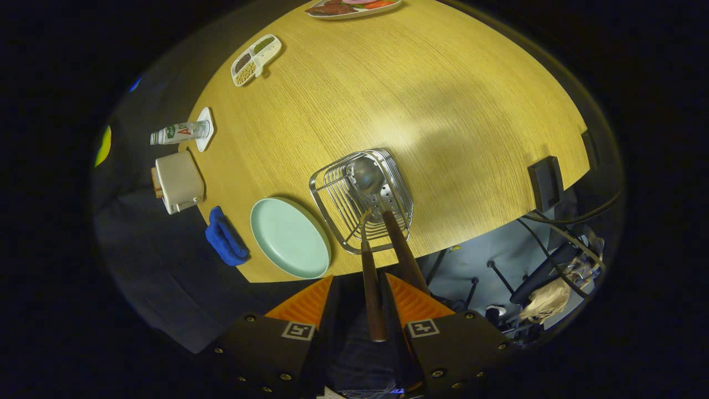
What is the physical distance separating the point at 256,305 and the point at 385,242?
89.8cm

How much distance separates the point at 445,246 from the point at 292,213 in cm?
27.3

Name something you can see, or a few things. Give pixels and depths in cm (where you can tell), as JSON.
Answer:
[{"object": "spoon", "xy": [382, 205], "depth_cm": 25.3}, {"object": "wire cutlery holder", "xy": [332, 188]}, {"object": "fork", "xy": [371, 288]}]

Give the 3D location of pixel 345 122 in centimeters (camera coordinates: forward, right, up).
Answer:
(23.4, -1.8, 13.8)

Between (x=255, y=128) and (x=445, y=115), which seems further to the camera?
(x=255, y=128)

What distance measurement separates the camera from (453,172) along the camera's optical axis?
21.4 centimetres

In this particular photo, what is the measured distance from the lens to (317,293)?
10.6 centimetres

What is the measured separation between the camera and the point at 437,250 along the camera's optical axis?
10.40 inches

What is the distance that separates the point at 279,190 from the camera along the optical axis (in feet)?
1.061

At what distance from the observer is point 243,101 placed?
273 millimetres

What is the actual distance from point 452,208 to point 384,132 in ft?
0.502

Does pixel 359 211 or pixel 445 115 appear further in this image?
pixel 359 211

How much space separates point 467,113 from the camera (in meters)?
0.174

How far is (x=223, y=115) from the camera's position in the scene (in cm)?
30.7

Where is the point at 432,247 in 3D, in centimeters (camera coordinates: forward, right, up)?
(26.5, 11.7, -7.5)

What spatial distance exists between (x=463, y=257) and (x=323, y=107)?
1.160m

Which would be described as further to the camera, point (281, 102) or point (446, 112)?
point (281, 102)

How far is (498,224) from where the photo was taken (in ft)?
0.698
